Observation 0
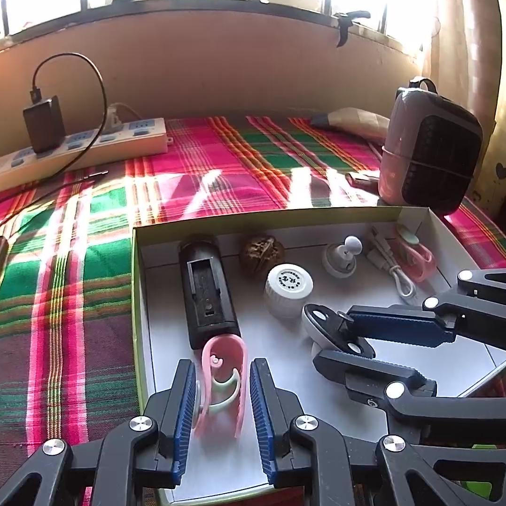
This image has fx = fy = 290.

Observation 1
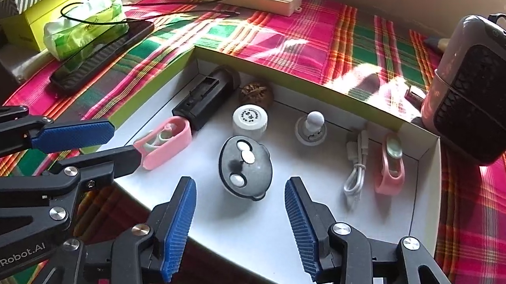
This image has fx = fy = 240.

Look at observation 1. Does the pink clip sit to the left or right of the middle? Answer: left
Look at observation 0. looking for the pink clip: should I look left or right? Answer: right
